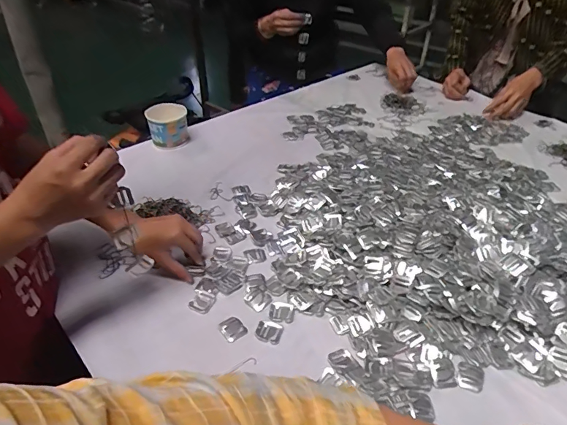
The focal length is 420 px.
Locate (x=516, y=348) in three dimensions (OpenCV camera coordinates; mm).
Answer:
(304, 178, 552)

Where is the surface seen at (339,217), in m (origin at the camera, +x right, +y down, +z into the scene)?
(0.096, 0.008, 0.727)

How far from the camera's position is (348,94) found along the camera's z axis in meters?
1.204

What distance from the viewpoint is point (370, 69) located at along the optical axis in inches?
55.43

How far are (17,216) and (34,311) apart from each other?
0.193 meters

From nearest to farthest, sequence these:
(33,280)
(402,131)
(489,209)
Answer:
(33,280)
(489,209)
(402,131)

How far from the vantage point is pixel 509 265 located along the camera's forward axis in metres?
0.604

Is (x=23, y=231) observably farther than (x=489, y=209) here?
No

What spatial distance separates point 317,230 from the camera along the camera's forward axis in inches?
28.53

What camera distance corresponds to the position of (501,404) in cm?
50.7

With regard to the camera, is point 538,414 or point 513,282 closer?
point 538,414

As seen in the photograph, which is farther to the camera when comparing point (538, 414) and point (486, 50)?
point (486, 50)

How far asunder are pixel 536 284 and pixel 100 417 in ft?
1.922

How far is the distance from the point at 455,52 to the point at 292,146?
2.343ft

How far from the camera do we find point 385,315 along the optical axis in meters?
0.581

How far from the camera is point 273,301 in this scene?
0.620 m

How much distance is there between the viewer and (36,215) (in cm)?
42.4

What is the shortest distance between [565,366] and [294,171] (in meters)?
0.560

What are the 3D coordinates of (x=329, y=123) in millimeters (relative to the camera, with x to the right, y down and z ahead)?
(119, -229, 1081)

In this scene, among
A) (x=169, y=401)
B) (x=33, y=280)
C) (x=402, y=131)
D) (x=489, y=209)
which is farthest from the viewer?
(x=402, y=131)

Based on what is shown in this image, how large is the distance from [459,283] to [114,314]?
488mm

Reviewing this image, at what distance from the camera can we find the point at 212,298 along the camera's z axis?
24.53 inches

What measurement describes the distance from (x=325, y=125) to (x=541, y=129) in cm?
54.2
